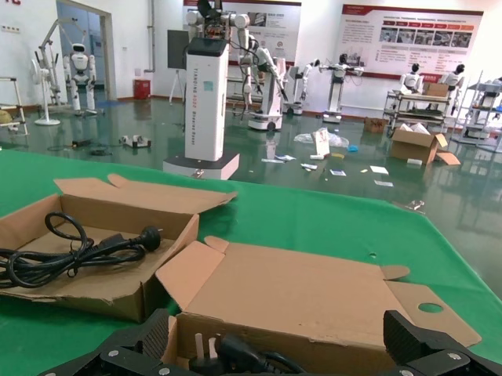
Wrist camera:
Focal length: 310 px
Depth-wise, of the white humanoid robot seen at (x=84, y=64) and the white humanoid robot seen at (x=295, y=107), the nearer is the white humanoid robot seen at (x=84, y=64).
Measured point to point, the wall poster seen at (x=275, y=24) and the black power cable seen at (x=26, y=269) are 708.3 centimeters apart.
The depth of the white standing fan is 456.2 centimeters.
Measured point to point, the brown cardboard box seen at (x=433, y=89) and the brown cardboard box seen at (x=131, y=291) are 672.1 centimeters apart.
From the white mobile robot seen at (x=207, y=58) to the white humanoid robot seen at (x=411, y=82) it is 498.0 centimeters.
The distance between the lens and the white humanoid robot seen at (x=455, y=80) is 551.8 centimeters.
